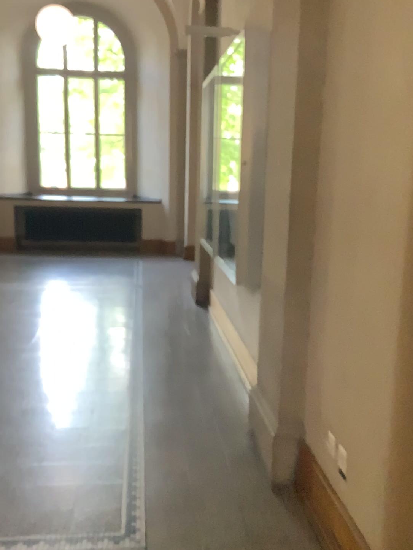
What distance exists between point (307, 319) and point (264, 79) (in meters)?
1.33

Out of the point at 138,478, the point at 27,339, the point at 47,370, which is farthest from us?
the point at 27,339

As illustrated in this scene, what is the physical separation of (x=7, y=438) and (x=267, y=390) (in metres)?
1.37

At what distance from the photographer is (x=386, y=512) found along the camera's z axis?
1.85 metres

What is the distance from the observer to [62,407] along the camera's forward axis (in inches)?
140

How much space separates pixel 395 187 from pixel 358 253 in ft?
1.22

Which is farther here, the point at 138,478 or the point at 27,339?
the point at 27,339

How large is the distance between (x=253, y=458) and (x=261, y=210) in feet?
4.20

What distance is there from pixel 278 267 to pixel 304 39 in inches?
37.9

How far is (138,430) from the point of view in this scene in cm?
329

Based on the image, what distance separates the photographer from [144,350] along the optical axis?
15.4 ft

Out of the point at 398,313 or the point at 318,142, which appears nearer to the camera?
the point at 398,313

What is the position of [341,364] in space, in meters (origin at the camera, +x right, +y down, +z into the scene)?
(0.50, 0.34, 2.28)

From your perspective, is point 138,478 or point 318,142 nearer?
point 318,142

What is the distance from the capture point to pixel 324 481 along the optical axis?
2.38 meters

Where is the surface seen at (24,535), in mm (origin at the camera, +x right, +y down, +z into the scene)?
(-696, 1000, 2333)

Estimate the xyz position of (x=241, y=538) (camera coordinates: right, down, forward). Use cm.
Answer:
(14, 102, 235)

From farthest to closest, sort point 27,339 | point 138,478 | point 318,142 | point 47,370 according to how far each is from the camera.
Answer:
point 27,339 → point 47,370 → point 138,478 → point 318,142

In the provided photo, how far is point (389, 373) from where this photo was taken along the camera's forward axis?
6.03 ft

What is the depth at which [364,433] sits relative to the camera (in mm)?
2053

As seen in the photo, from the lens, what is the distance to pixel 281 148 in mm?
2733

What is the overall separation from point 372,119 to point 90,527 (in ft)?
6.03

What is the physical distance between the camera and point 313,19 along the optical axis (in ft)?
8.19
